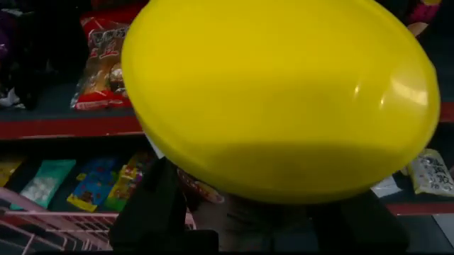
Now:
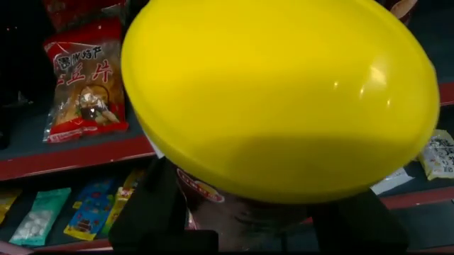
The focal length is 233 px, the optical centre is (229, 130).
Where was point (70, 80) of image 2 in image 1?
[103, 54]
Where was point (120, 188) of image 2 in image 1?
[125, 166]
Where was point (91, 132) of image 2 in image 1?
[117, 105]
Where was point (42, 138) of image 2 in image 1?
[69, 104]
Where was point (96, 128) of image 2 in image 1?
[121, 102]
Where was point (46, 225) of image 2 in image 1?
[50, 192]
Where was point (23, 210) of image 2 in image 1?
[28, 175]
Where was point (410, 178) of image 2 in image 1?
[399, 189]
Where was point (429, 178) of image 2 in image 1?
[416, 192]
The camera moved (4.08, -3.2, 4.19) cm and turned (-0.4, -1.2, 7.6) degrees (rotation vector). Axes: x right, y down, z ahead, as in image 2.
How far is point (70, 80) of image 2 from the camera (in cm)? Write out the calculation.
Match in image 1: (103, 54)
Lens distortion: small
Without the rotation = (103, 54) rotated by (0.4, 1.2, -7.6) degrees = (100, 70)
Parallax in x = 100 - 70 = 30 px
Pixels from centre = 100 - 229 = -129 px
Depth = (focal length * move right - pixels from centre * move ahead) / parallax = (233 * 4.08 - (-129) * 4.19) / 30 = (950.64 - (-540.51)) / 30 = 1491.15 / 30 = 49.7 cm
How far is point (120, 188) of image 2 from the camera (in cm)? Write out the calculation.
Match in image 1: (125, 166)
Lens distortion: small
Without the rotation = (125, 166) rotated by (0.4, 1.2, -7.6) degrees = (136, 177)
Parallax in x = 136 - 120 = 16 px
Pixels from centre = 136 - 229 = -93 px
Depth = (focal length * move right - pixels from centre * move ahead) / parallax = (233 * 4.08 - (-93) * 4.19) / 16 = (950.64 - (-389.67)) / 16 = 1340.31 / 16 = 83.8 cm
